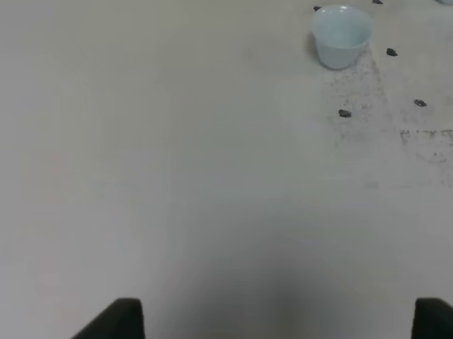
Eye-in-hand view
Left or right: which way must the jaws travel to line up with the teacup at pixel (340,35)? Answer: right
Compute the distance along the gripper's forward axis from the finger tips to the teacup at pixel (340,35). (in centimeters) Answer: 39.3
